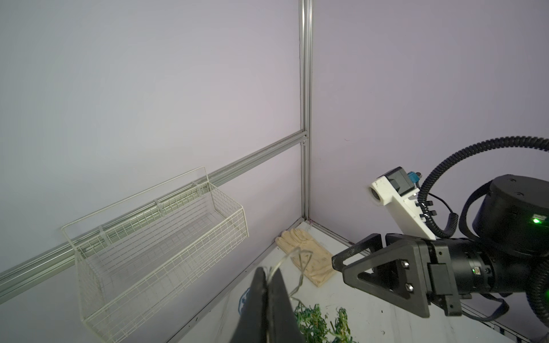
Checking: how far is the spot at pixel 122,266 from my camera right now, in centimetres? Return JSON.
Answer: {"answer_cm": 42.0}
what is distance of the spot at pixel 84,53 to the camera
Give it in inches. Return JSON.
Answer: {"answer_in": 11.6}
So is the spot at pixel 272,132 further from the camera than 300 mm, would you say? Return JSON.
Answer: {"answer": true}
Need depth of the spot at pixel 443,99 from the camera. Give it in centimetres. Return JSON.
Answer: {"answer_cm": 45.8}
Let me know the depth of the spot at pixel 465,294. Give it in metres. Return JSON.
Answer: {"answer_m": 0.209}
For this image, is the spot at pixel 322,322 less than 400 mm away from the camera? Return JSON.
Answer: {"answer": false}
